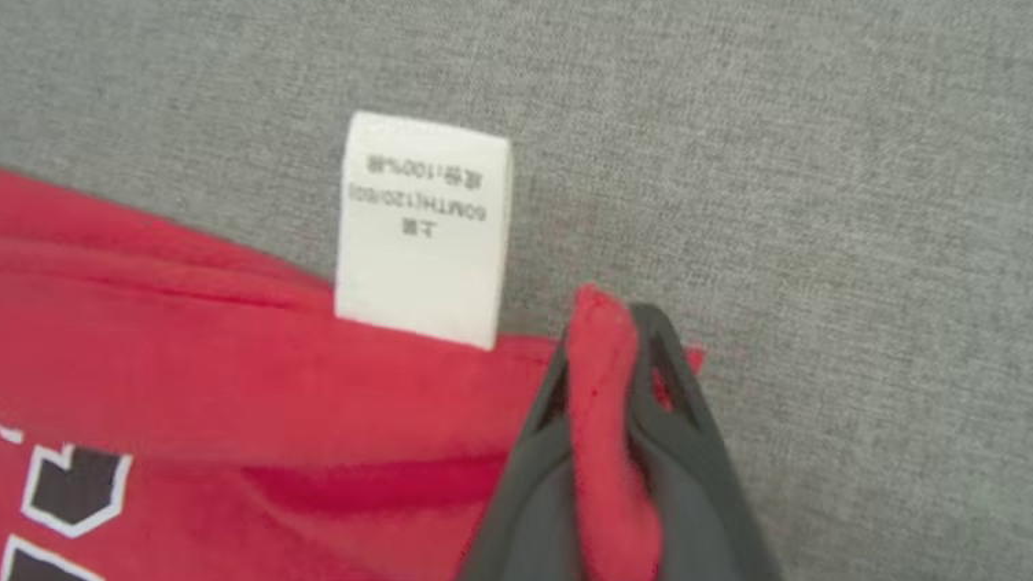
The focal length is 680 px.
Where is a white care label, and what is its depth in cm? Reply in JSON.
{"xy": [423, 168], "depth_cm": 9.8}
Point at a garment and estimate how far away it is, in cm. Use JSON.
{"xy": [100, 356], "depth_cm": 14.6}
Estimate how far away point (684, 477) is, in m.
0.071
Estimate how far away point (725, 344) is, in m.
0.133
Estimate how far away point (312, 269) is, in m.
0.153
